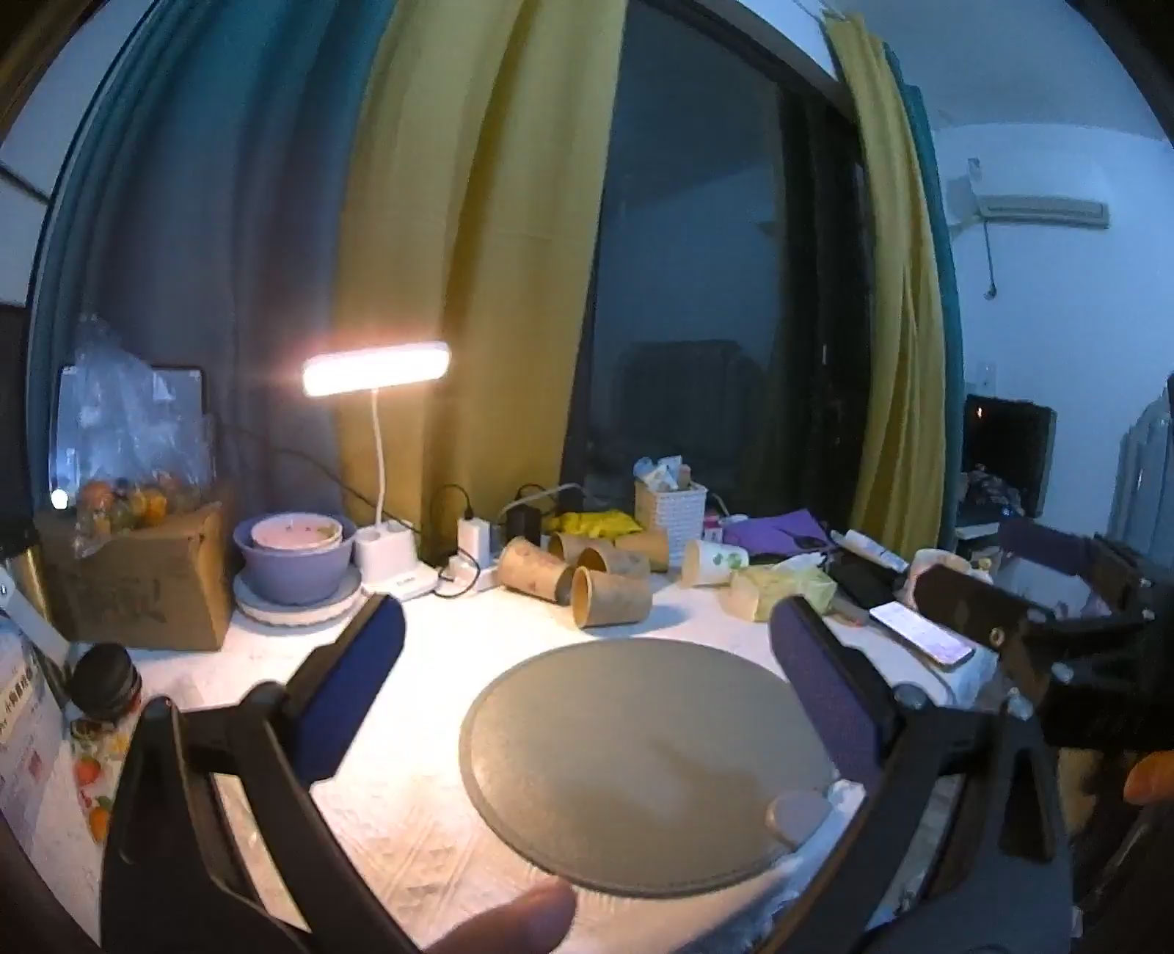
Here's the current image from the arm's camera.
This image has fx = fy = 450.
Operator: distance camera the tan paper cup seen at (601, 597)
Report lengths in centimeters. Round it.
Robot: 48 cm
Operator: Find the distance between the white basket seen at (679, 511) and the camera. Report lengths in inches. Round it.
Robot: 28 in
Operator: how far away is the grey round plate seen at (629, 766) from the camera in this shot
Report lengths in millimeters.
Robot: 288 mm
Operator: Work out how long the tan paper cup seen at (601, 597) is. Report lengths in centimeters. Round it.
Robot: 9 cm
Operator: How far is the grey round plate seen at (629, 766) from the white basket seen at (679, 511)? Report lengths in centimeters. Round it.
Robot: 48 cm
